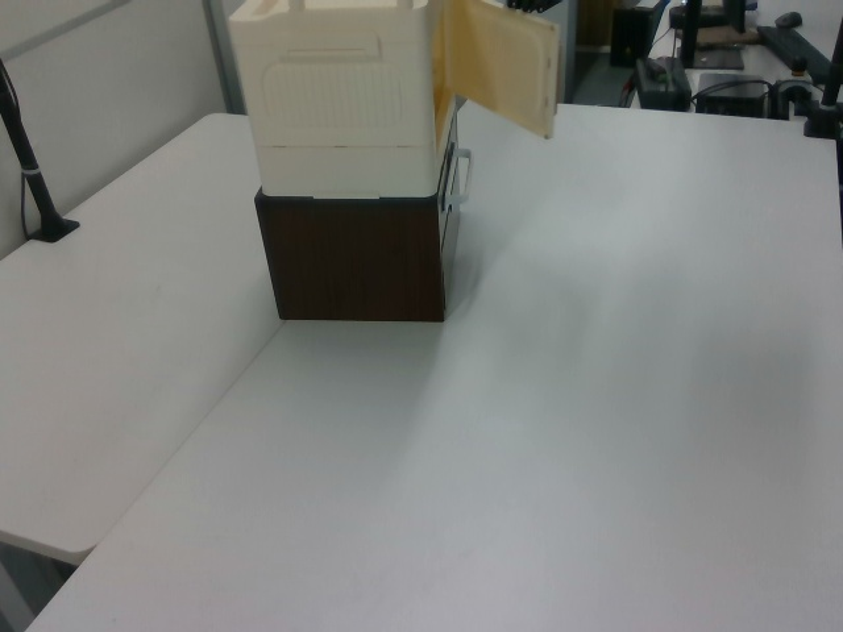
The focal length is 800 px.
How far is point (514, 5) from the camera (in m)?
1.101
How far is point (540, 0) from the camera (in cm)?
110.4
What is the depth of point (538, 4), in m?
1.117
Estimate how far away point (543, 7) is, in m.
1.125
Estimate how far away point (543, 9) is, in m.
1.129
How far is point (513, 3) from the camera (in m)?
1.097
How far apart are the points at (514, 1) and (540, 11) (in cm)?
5.3
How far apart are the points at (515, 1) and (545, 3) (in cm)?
5.3
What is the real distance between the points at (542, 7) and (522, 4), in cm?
3.5
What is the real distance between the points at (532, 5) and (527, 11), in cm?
1.0
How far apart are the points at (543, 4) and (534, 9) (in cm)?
1.5
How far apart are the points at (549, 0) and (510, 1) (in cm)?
6.6
